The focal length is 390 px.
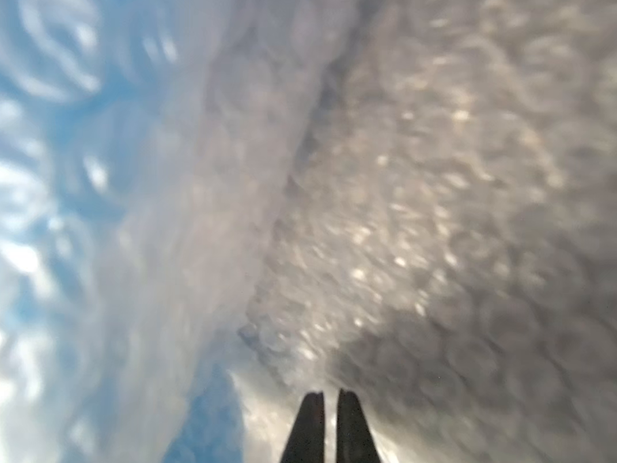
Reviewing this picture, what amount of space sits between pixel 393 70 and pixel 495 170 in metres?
0.022

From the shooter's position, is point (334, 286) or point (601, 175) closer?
point (601, 175)

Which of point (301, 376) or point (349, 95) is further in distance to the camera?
point (301, 376)

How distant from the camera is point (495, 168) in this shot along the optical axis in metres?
0.060

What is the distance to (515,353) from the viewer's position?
0.241 ft

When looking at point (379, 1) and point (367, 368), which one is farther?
point (367, 368)

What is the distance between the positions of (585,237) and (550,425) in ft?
0.125

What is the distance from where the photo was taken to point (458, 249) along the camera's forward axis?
0.070 metres

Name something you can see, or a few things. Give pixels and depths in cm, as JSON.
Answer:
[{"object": "bubble wrap", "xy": [547, 161], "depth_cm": 5.6}]

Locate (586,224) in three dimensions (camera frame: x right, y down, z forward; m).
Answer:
(0.042, -0.001, 0.057)

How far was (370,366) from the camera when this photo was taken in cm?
9.5

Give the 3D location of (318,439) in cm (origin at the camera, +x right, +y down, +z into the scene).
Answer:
(0.2, 3.7, 7.7)

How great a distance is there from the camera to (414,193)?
69mm

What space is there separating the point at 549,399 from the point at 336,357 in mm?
47

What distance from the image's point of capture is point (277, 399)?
0.390 ft

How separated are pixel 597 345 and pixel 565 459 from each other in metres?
0.026

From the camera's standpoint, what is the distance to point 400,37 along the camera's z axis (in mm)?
58

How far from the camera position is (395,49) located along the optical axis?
0.059 meters
